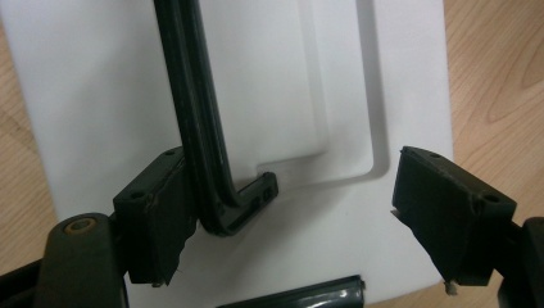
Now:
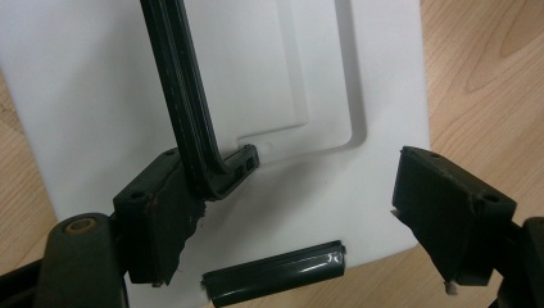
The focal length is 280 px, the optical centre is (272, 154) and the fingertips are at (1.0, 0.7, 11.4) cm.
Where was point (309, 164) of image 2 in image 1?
[330, 194]
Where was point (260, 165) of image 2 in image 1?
[279, 193]
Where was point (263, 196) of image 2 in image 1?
[279, 225]
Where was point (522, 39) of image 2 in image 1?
out of view
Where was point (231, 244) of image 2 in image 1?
[244, 275]
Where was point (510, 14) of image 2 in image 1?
[530, 46]
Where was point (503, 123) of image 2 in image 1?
[525, 155]
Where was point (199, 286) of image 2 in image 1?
out of view
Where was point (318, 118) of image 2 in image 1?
[340, 147]
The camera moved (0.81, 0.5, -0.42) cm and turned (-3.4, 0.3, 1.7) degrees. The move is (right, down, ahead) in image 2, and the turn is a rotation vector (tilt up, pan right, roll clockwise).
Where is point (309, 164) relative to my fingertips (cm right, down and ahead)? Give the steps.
In image 1: (330, 194)
Lens distortion: small
Corrected for the turn = (330, 194) rotated by (3.4, -0.3, -1.7) degrees = (329, 175)
Shift in x = 329 - 309 = 20 px
Pixels from centre = 329 - 272 = 57 px
Depth = (focal length * move right - pixels from centre * move ahead) / shift = (280 * 0.81 - 57 * (-0.42)) / 20 = (226.8 - (-23.94)) / 20 = 250.74 / 20 = 12.5 cm
Right of the camera = (x - centre x) * depth / focal length = (309 - 272) * 12.5 / 280 = 1.7 cm
Down from the camera = (y - centre y) * depth / focal length = (164 - 154) * 12.5 / 280 = 0.4 cm
From the fingertips = (right, down, depth) - fingertips = (1.7, 0.4, 12.5) - (1.0, 0.7, 11.4) = (0.7, -0.3, 1.1) cm
Would the fingertips close on that exact spot? maybe
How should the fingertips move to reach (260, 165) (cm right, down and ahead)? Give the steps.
In image 1: (279, 193)
Lens distortion: small
Corrected for the turn = (279, 193) rotated by (3.4, -0.3, -1.7) degrees = (278, 176)
Shift in x = 278 - 260 = 18 px
Pixels from centre = 278 - 272 = 6 px
Depth = (focal length * move right - pixels from centre * move ahead) / shift = (280 * 0.81 - 6 * (-0.42)) / 18 = (226.8 - (-2.52)) / 18 = 229.32 / 18 = 12.7 cm
Right of the camera = (x - centre x) * depth / focal length = (260 - 272) * 12.7 / 280 = -0.5 cm
Down from the camera = (y - centre y) * depth / focal length = (165 - 154) * 12.7 / 280 = 0.5 cm
From the fingertips = (right, down, depth) - fingertips = (-0.5, 0.5, 12.7) - (1.0, 0.7, 11.4) = (-1.5, -0.2, 1.3) cm
Would the fingertips close on that exact spot? maybe
